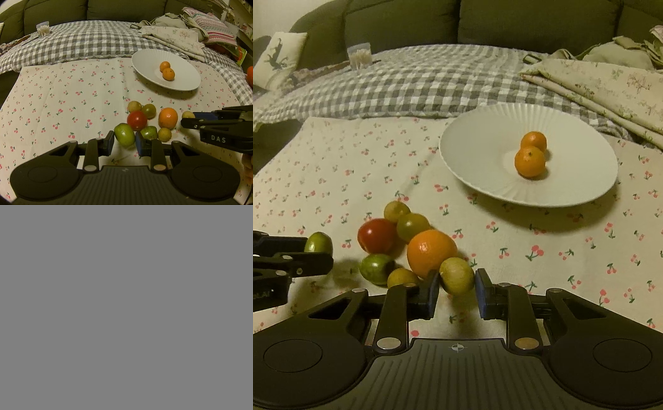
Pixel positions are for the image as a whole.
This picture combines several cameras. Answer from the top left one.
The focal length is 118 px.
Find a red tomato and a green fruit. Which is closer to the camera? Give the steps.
Red tomato: at (137, 120), depth ≈ 20.3 cm
Green fruit: at (124, 136), depth ≈ 14.7 cm
Depths: 14.7 < 20.3
Closer: green fruit
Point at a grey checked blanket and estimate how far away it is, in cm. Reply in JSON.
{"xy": [79, 42], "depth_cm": 34.7}
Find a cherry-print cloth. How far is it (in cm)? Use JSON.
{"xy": [63, 94], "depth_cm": 26.2}
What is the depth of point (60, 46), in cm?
33.3
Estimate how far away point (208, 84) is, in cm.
33.2
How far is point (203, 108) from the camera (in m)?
0.268
